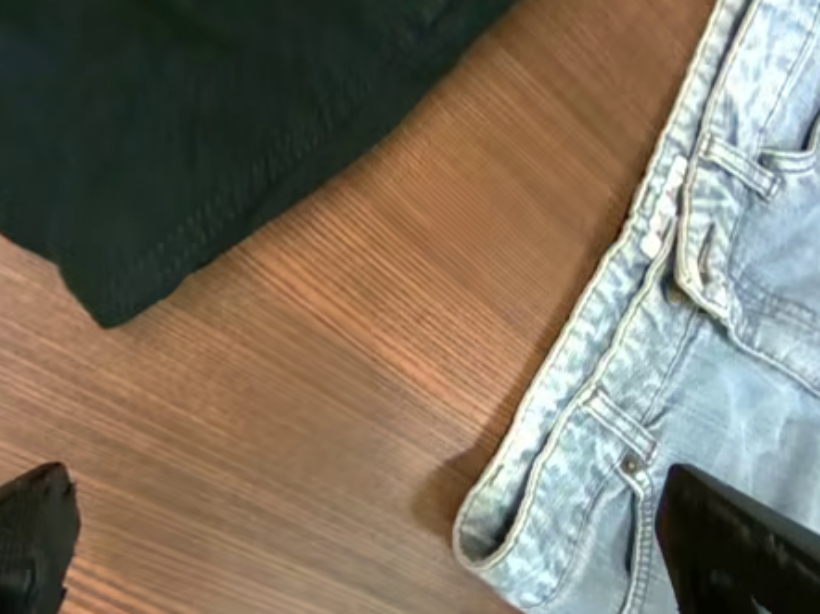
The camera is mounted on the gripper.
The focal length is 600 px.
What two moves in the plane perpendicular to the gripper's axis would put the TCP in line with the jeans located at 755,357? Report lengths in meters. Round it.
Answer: right by 0.20 m, then down by 0.10 m
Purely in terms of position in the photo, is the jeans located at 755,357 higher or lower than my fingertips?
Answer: higher
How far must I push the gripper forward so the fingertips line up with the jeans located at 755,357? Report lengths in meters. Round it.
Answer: 0.19 m
